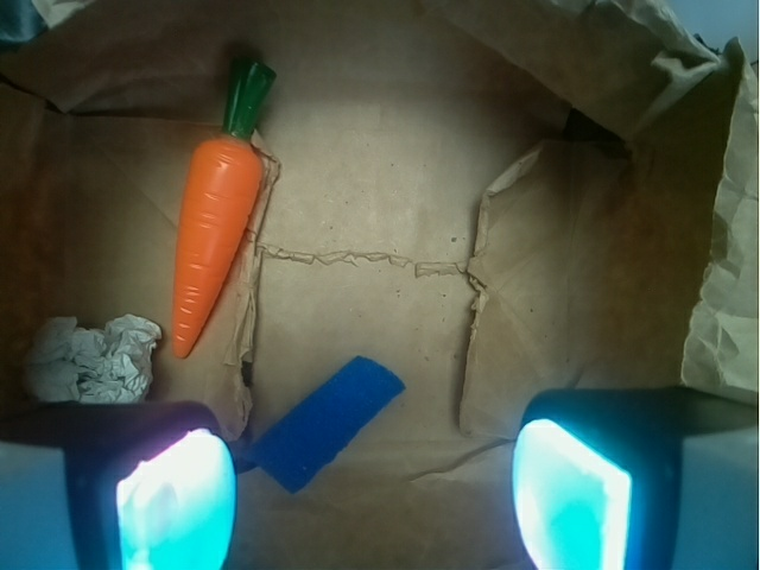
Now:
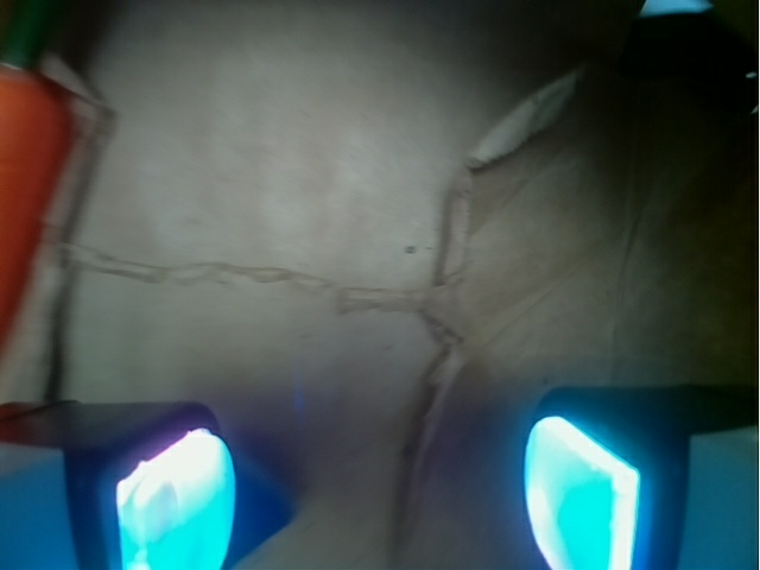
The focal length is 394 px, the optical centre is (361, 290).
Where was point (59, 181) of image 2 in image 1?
[257, 205]
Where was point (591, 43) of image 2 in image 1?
[548, 121]
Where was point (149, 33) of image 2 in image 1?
[299, 118]
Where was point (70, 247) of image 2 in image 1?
[260, 244]
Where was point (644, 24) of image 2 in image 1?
[576, 113]
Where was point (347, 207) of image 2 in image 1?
[418, 217]
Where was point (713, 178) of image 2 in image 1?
[615, 193]
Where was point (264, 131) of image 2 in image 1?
[370, 175]
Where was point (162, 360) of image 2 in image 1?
[315, 309]
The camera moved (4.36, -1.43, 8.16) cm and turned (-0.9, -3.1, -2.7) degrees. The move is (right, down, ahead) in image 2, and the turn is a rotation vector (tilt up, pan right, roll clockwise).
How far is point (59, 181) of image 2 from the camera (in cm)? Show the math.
Same point in image 1: (257, 205)
Lens distortion: too large to triangulate
Depth ≈ 9.7 cm
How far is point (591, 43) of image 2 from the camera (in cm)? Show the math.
Same point in image 1: (548, 121)
Lens distortion: too large to triangulate
Depth ≈ 9.8 cm
